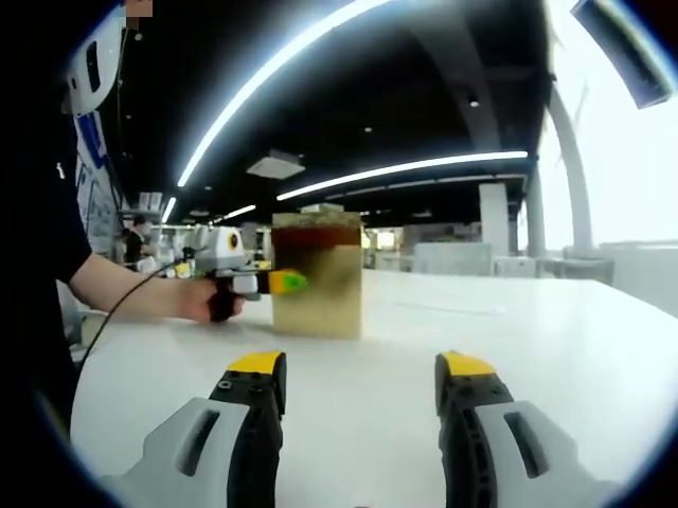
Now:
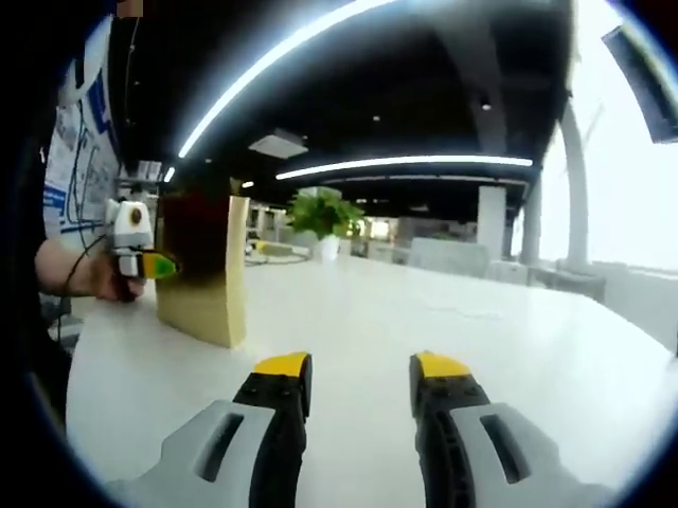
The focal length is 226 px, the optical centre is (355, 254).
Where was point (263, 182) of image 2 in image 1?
[264, 204]
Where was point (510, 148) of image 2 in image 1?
[503, 143]
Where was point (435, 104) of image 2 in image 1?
[424, 108]
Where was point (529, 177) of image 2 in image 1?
[526, 169]
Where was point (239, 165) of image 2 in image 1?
[239, 190]
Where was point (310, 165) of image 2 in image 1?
[309, 183]
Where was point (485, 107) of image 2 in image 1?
[473, 104]
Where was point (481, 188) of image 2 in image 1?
[481, 187]
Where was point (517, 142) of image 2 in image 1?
[509, 135]
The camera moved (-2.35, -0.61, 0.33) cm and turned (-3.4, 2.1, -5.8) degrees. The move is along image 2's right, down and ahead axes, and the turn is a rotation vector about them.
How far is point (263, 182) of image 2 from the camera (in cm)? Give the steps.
In image 1: (264, 204)
Lens distortion: too large to triangulate
Depth ≈ 530.6 cm
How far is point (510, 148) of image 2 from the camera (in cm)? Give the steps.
In image 1: (503, 143)
Lens distortion: too large to triangulate
Depth ≈ 286.1 cm
